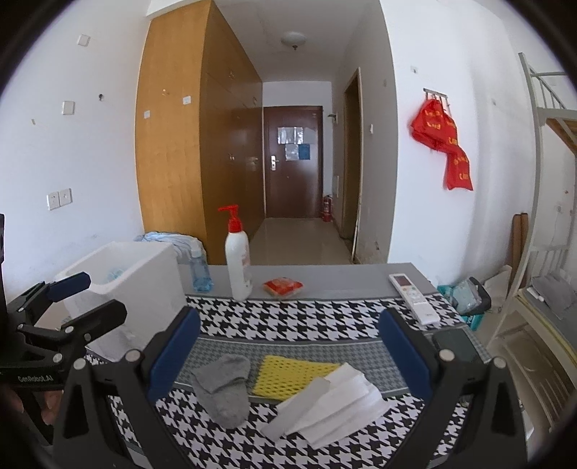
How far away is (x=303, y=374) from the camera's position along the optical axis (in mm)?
270

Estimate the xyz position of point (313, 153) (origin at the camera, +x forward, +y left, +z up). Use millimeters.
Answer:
(3560, -434, 1578)

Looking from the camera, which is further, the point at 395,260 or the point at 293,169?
the point at 293,169

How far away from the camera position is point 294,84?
3.119 m

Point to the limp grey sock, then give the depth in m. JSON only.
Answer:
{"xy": [224, 390], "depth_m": 0.247}

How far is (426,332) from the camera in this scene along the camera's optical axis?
0.332 metres

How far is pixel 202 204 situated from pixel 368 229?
1.349 metres

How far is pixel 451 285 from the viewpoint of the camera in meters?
1.434

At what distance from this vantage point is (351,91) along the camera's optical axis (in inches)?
82.28

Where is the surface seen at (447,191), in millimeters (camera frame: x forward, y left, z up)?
(1179, -1074, 367)

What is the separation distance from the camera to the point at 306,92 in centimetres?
316.5

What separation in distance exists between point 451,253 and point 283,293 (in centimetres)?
151.9

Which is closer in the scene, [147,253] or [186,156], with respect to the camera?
[147,253]

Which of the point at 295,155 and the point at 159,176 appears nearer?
the point at 159,176

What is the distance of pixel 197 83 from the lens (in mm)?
1108

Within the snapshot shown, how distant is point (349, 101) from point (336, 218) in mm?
1745

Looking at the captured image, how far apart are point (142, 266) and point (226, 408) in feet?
0.722

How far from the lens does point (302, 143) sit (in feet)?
11.498
